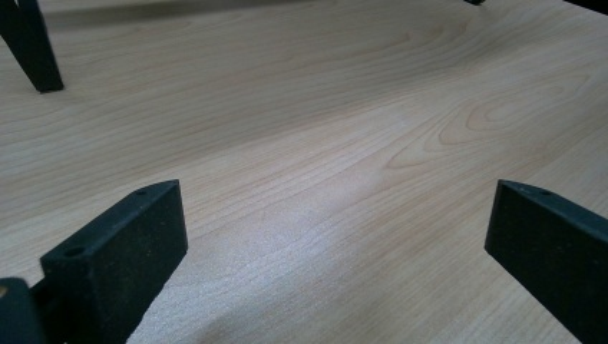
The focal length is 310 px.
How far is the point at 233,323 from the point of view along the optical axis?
0.327 feet

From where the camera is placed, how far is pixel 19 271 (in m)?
0.10

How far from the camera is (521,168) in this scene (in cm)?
16.7
